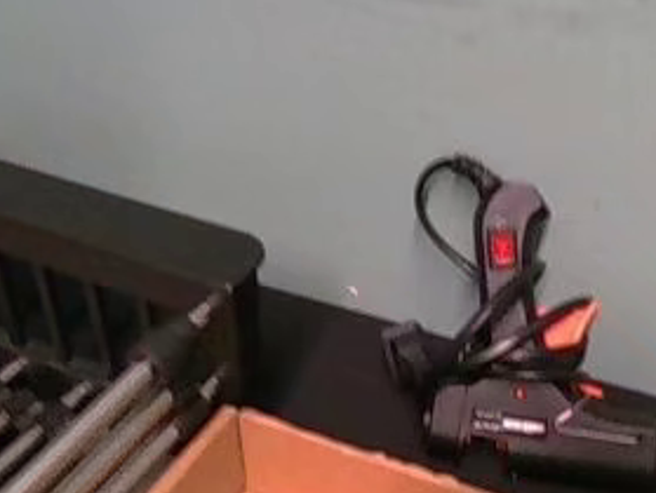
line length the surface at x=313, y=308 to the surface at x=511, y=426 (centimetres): 13.3
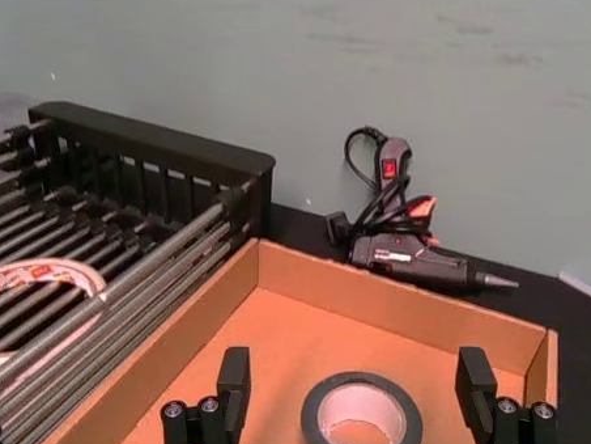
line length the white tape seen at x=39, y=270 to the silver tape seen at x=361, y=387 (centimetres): 22.5
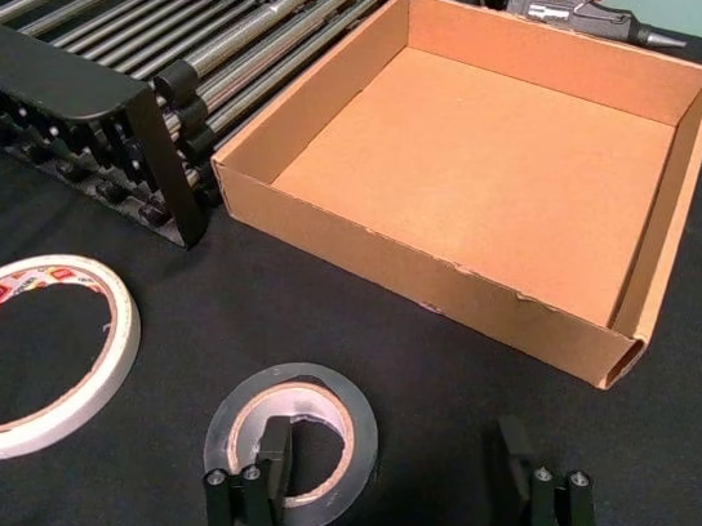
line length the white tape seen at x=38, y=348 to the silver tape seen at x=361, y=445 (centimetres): 15.3
